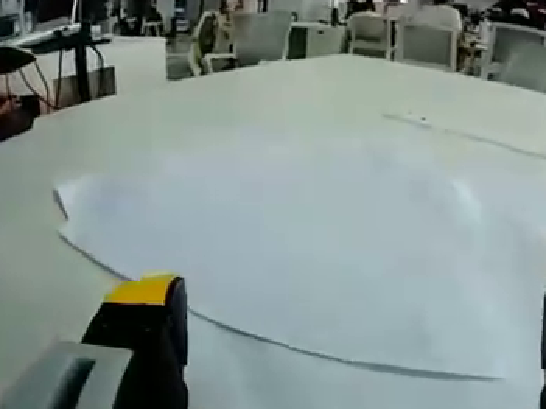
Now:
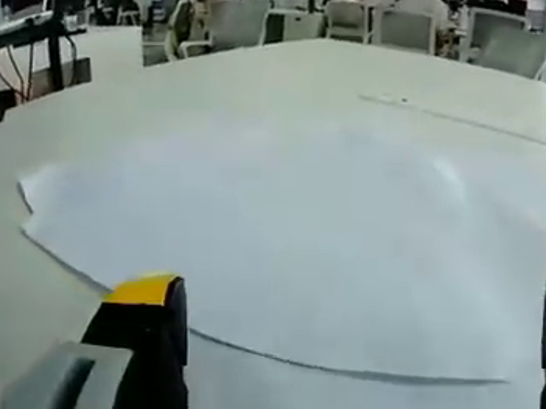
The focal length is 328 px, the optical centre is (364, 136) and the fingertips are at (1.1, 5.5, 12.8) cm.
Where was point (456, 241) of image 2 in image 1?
[467, 253]
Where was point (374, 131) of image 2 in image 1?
[391, 147]
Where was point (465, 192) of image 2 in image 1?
[480, 209]
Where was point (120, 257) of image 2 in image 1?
[153, 260]
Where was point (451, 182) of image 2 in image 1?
[466, 199]
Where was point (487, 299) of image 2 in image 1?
[492, 304]
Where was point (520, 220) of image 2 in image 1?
[532, 236]
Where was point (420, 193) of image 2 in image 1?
[436, 208]
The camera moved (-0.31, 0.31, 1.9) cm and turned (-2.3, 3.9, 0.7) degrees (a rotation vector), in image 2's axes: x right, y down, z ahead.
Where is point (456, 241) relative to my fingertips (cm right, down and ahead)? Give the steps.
In image 1: (467, 253)
Lens distortion: too large to triangulate
Depth by eye ≈ 19.1 cm
Right of the camera ≈ 5.7 cm
Down from the camera ≈ 6.6 cm
From the fingertips = (right, down, depth) - fingertips = (5.7, 6.6, 19.1) - (1.1, 5.5, 12.8) = (4.6, 1.1, 6.3) cm
Would the fingertips close on that exact spot? no
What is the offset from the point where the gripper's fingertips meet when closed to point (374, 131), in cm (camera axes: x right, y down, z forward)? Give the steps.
In image 1: (391, 147)
Lens distortion: small
Without the rotation = (391, 147) rotated by (2.3, -3.9, -0.7) degrees = (369, 134)
Parallax in x = 369 - 374 = -5 px, too small to triangulate
Depth by eye ≈ 35.0 cm
Right of the camera = (x - centre x) * depth / focal length = (374 - 364) * 35.0 / 328 = 1.1 cm
Down from the camera = (y - centre y) * depth / focal length = (131 - 136) * 35.0 / 328 = -0.5 cm
From the fingertips = (right, down, depth) - fingertips = (1.1, -0.5, 35.0) - (1.1, 5.5, 12.8) = (0.0, -6.0, 22.2) cm
Would the fingertips close on that exact spot? no
